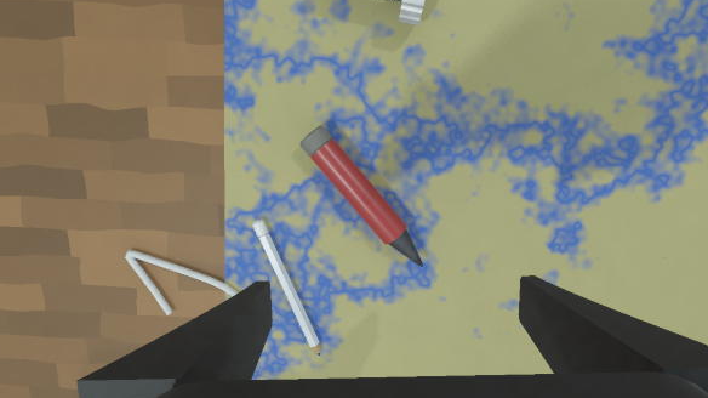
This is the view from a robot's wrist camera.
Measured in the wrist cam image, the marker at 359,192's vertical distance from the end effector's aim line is 2.7 cm up.
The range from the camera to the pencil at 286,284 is 23.4 cm.
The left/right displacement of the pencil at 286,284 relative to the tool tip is 6.1 cm left.
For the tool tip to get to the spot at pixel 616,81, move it 13.2 cm right, 8.9 cm up and 8.8 cm forward.
